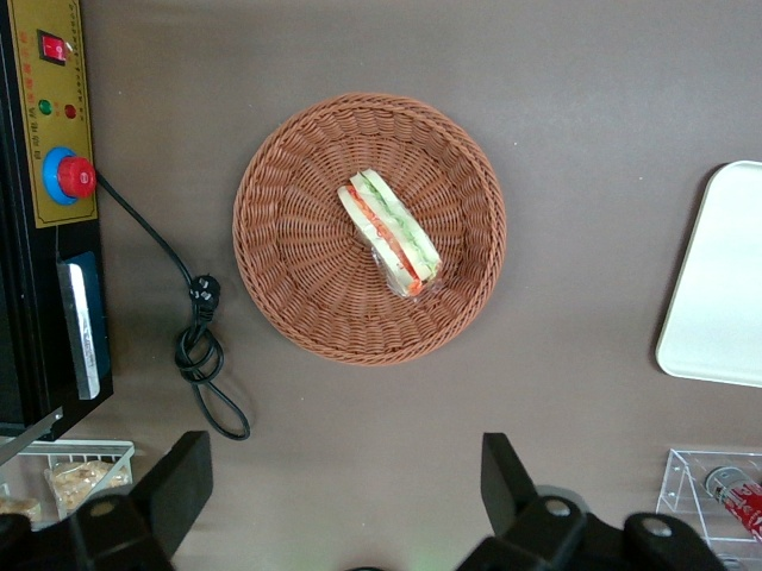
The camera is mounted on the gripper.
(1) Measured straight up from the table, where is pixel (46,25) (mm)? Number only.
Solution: 61
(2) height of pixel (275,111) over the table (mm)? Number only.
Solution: 0
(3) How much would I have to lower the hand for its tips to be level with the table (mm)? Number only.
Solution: 403
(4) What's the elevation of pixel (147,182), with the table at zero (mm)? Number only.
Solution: 0
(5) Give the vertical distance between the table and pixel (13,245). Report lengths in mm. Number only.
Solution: 127
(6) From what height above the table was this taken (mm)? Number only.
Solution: 547
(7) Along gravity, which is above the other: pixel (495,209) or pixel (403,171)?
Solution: pixel (495,209)
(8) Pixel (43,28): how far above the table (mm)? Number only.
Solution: 65
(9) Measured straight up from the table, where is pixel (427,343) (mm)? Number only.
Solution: 54
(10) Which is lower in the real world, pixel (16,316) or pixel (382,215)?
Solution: pixel (382,215)
